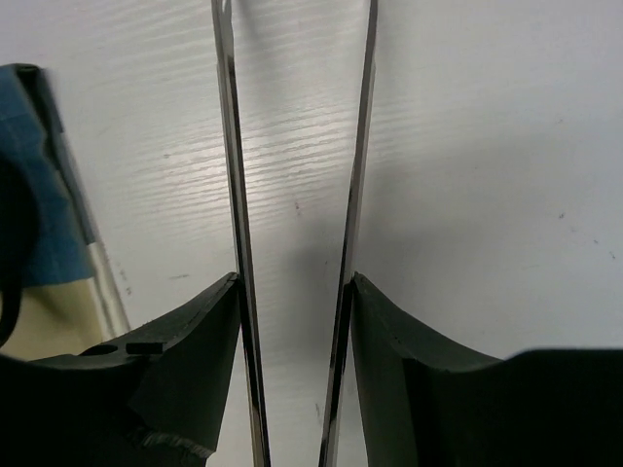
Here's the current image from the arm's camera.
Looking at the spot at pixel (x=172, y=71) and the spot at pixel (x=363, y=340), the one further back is the spot at pixel (x=172, y=71).
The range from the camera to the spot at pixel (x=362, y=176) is 20 centimetres.
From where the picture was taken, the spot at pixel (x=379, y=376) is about 9 centimetres away.
